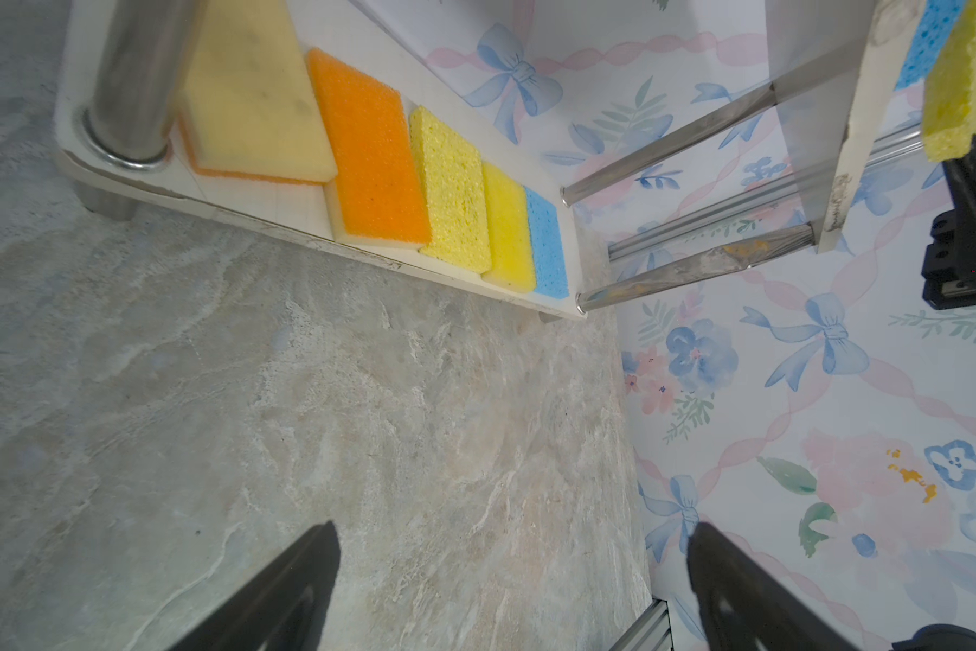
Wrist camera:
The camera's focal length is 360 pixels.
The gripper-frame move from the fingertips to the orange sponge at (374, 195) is 4 inches left, 2 inches up and 8 inches forward.
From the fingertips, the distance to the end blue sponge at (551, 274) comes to 15 inches.
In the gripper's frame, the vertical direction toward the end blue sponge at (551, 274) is down.
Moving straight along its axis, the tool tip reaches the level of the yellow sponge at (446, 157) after 12 inches.
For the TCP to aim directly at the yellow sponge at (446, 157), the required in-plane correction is 2 inches left and 3 inches up.
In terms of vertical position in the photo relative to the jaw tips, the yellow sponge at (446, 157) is further up.
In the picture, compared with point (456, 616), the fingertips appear higher.
